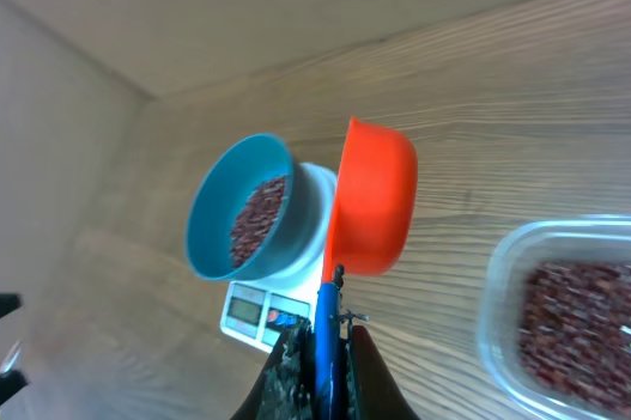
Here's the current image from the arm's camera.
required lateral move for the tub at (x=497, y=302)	right
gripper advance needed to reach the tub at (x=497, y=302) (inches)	5.1
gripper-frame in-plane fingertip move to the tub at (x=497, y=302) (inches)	right 4.0, down 3.6
